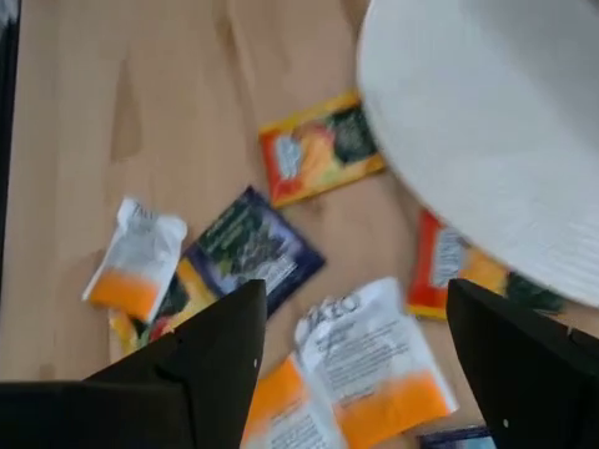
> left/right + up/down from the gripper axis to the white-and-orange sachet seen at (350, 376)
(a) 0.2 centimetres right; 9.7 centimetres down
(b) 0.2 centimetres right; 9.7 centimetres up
a
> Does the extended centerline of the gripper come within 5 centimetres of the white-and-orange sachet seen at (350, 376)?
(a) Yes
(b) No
b
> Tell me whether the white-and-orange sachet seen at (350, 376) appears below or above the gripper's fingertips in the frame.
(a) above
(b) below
b
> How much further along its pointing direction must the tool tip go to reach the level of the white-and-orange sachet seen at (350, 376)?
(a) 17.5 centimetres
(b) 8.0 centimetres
b
